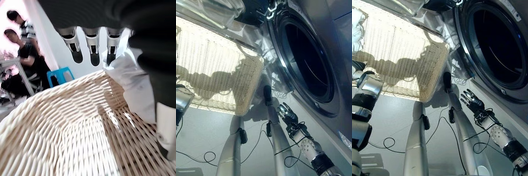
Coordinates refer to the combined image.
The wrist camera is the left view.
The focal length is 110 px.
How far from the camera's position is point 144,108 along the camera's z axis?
133 millimetres

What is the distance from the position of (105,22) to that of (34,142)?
0.480 ft

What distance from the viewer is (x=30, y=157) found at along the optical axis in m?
0.125

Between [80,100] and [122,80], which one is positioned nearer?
[122,80]

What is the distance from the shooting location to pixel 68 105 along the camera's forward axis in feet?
0.632

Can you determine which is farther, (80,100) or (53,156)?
(80,100)

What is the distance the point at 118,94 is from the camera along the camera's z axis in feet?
0.647

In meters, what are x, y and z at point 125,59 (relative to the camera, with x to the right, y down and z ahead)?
(0.042, -0.032, 0.128)

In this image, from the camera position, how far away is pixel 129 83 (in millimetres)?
134

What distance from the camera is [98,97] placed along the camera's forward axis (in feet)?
0.651

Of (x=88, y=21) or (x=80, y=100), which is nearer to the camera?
(x=88, y=21)

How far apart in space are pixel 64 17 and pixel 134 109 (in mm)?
123

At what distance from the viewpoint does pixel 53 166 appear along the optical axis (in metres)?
0.131

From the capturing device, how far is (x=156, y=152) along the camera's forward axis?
0.359 ft

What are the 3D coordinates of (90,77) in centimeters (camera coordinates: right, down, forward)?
(0.5, -1.8, 19.7)

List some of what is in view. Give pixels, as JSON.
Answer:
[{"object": "white cloth", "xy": [131, 80]}, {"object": "blue stool", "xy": [59, 75]}]

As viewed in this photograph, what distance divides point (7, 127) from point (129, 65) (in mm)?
147

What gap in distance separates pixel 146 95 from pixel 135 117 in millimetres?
53
